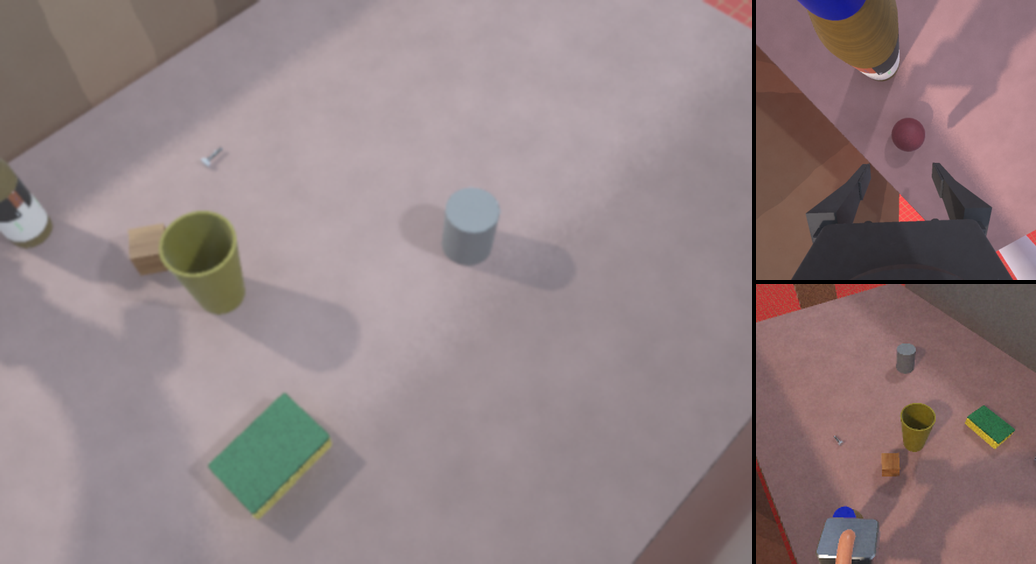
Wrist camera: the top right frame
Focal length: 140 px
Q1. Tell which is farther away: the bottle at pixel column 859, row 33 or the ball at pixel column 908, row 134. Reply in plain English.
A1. From the camera's viewpoint, the farther of the bottle at pixel column 859, row 33 and the ball at pixel column 908, row 134 is the ball.

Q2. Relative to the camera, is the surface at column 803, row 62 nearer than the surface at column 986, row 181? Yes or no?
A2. yes

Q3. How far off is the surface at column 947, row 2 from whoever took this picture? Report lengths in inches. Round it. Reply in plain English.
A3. In this image, the depth of the surface at column 947, row 2 is roughly 6 inches.

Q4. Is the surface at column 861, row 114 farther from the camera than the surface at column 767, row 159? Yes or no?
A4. no

